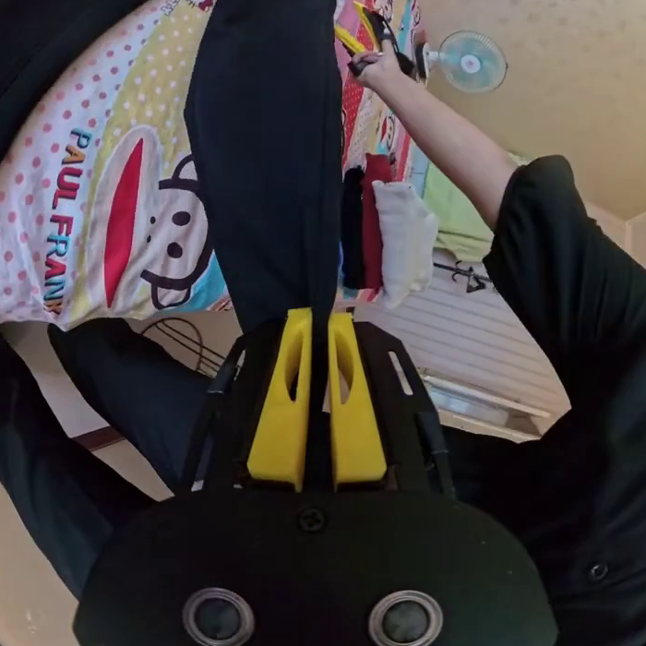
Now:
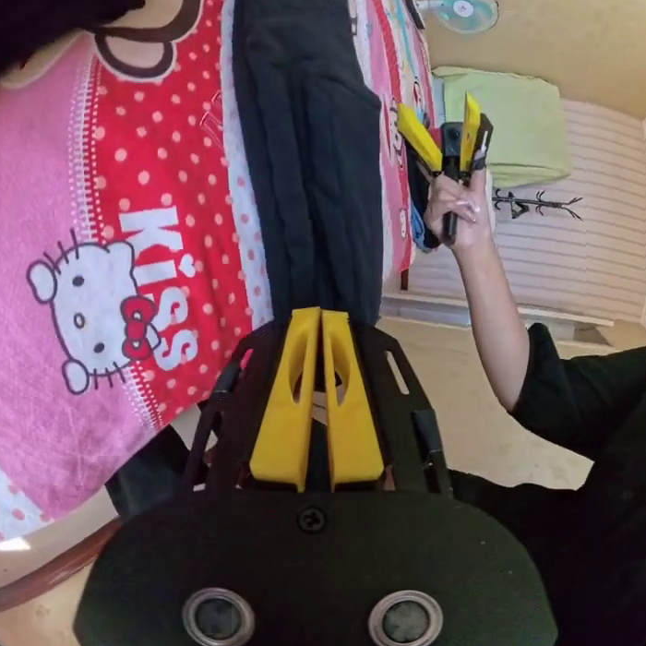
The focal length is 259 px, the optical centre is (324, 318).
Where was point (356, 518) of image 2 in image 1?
on the gripper
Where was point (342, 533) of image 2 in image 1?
on the gripper
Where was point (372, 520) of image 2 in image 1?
on the gripper
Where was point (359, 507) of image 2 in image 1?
on the gripper
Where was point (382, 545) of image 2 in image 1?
on the gripper
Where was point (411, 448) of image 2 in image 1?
on the gripper
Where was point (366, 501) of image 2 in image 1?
on the gripper
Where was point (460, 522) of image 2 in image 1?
on the gripper
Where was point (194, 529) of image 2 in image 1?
on the gripper
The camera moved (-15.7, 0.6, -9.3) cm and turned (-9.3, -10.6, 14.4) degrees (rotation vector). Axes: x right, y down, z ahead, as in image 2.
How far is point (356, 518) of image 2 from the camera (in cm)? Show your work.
In image 1: it moves with the camera, so can't triangulate
Depth by eye ≈ 4.6 cm
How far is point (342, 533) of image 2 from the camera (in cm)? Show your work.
In image 1: it moves with the camera, so can't triangulate
Depth by eye ≈ 4.3 cm
